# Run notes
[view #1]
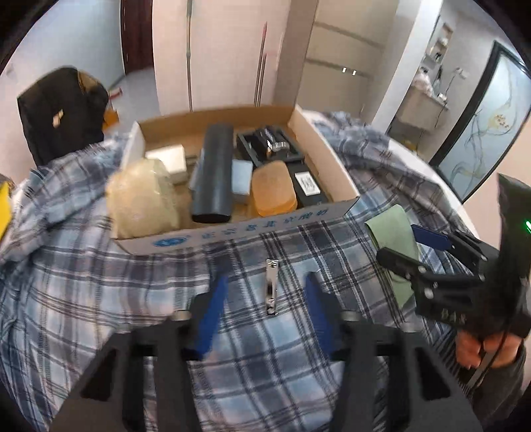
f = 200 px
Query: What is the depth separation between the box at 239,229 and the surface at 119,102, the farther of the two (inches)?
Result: 62.7 inches
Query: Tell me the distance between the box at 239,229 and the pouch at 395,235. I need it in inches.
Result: 6.1 inches
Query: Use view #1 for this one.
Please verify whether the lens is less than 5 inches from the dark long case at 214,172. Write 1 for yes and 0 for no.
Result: 0
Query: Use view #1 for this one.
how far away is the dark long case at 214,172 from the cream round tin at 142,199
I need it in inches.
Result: 3.1 inches
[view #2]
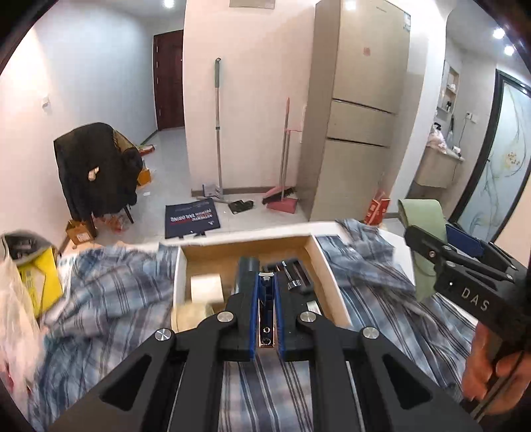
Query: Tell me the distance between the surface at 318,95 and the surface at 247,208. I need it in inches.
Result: 41.1 inches
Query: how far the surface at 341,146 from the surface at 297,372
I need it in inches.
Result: 48.7 inches
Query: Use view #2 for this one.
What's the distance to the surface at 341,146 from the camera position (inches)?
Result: 45.4 inches
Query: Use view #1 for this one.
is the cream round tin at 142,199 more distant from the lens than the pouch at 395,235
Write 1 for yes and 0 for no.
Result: 0
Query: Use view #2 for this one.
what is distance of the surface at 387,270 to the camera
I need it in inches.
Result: 12.9 inches
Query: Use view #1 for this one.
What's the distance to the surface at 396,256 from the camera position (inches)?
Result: 5.8 inches
